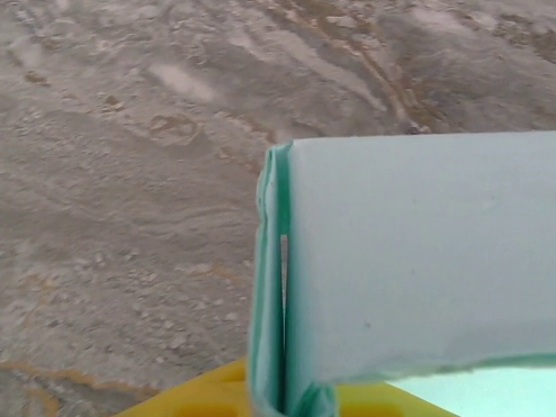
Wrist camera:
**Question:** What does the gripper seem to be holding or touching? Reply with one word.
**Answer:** Box

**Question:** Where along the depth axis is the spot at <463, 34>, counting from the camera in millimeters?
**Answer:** That's 260 millimeters.

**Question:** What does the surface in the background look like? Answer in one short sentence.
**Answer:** It is a grey, marbled surface with brown veins.

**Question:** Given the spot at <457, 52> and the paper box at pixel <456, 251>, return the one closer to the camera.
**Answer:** The paper box at pixel <456, 251> is closer to the camera.

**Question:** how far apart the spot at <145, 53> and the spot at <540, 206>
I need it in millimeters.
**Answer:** roughly 191 millimeters

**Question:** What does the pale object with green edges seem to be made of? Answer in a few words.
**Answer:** Folded paper or thin card

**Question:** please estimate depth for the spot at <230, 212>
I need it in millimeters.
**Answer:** 192 millimeters from the camera.

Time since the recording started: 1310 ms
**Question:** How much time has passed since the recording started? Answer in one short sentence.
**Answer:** 1310 ms have passed since the recording started.

